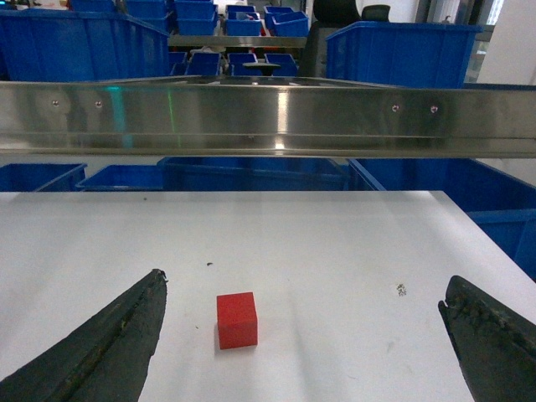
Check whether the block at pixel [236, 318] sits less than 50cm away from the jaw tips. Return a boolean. true
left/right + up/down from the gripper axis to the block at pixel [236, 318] 4.4cm left and 15.8cm down
